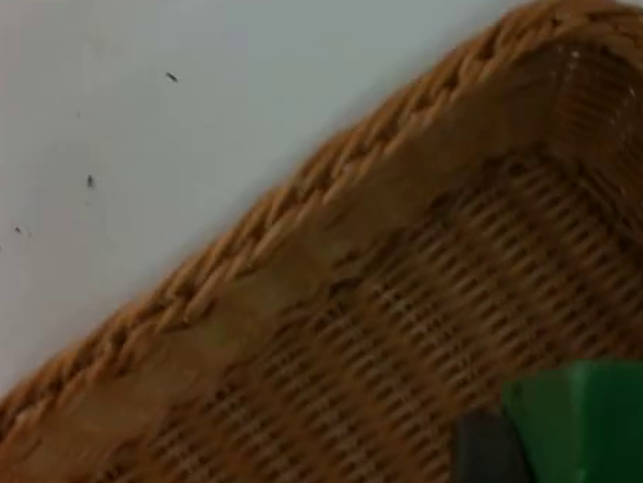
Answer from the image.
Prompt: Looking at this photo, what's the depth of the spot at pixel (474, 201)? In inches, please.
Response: ~12.3 in

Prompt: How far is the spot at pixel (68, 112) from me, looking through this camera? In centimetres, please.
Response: ~33.6 cm

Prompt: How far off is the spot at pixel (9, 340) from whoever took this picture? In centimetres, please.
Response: ~33.0 cm

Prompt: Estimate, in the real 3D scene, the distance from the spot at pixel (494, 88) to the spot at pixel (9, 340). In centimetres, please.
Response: ~19.8 cm

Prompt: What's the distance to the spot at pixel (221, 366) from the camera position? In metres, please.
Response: ~0.307 m

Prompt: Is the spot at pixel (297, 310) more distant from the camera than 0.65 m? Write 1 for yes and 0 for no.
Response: 0

